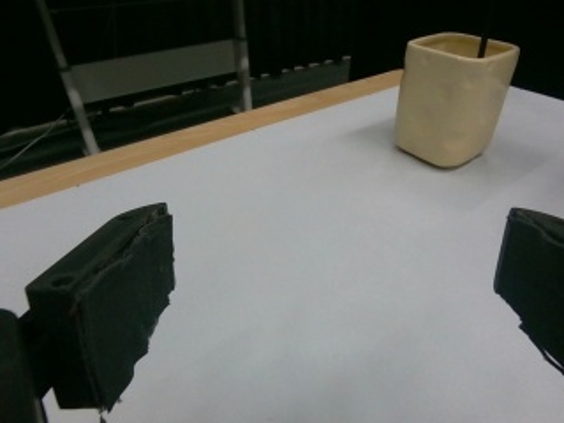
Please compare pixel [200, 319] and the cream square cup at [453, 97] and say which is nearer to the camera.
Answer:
Pixel [200, 319]
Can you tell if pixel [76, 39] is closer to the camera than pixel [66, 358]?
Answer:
No
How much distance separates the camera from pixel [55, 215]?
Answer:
13.3 inches
